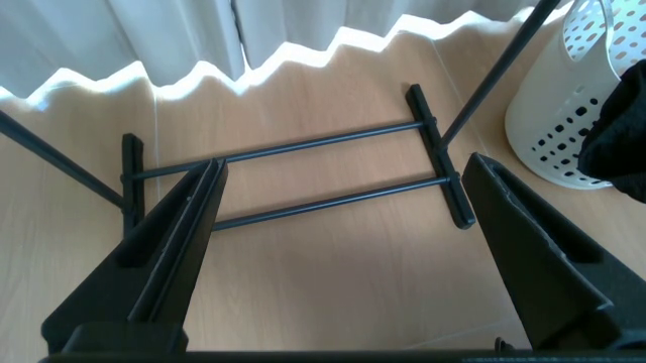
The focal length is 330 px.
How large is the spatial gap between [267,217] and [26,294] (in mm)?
535

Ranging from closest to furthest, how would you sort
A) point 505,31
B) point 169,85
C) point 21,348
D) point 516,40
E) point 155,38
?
point 516,40
point 21,348
point 155,38
point 169,85
point 505,31

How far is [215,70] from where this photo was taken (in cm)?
95.1

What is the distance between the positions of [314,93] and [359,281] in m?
0.524

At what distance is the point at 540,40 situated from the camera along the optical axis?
1032 mm

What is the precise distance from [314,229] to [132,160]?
0.470m

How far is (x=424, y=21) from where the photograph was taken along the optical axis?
104.1 centimetres

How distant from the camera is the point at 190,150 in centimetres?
84.5

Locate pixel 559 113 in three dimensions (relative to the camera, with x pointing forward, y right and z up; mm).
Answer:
(669, 488, 139)

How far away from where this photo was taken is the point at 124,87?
0.919m

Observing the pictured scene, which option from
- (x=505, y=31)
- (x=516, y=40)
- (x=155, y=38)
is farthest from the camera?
(x=505, y=31)

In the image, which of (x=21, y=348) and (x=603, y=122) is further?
(x=21, y=348)

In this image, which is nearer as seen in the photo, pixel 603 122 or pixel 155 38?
pixel 603 122

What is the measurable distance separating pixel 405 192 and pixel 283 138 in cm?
34.1

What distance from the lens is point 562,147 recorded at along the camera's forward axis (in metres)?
0.712

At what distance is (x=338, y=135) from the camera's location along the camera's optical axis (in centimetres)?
85.7

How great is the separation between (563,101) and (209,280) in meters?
0.822

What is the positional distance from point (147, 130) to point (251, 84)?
0.305 meters

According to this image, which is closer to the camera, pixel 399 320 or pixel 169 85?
pixel 399 320

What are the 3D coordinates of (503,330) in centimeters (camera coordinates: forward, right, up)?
(69.0, 38.4, -31.6)

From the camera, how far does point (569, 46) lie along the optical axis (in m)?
0.638

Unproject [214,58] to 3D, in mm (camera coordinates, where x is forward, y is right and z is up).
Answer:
(908, -296, 339)

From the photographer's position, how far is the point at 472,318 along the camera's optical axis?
0.699m
